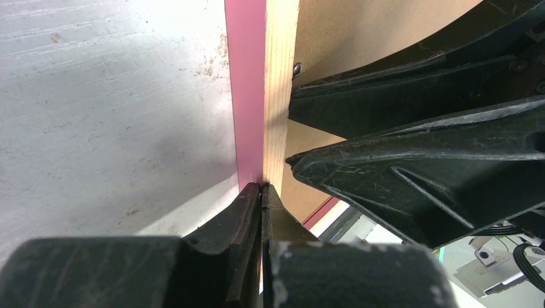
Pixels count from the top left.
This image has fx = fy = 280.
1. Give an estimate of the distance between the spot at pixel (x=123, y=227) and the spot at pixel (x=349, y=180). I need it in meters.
0.096
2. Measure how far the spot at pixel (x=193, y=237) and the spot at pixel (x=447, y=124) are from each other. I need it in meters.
0.093
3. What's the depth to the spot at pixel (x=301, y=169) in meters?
0.104
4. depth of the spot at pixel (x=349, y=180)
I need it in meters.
0.110
